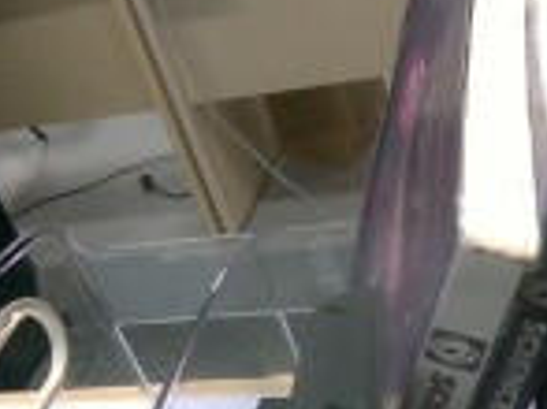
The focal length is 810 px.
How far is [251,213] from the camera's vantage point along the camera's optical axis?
192.9cm

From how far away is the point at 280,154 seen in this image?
80.73 inches

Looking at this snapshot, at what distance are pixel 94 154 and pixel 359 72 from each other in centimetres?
111.1

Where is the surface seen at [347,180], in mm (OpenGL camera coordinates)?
(181, 55, -1926)

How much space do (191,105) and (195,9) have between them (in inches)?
8.14

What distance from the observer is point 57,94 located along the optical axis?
1.76m

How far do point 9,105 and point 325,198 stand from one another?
693 mm

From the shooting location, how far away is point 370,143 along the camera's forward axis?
2.04 m

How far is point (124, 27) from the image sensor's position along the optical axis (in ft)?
5.30

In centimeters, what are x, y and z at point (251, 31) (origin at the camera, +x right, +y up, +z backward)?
(-3.4, 31.9, -157.9)

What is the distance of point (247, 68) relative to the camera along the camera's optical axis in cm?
162.8

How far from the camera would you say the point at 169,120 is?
1.71 m

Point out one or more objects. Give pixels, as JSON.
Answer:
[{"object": "purple-covered magazine", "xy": [433, 187]}]

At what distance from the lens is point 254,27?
1.57m

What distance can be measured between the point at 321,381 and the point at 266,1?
1.50 metres
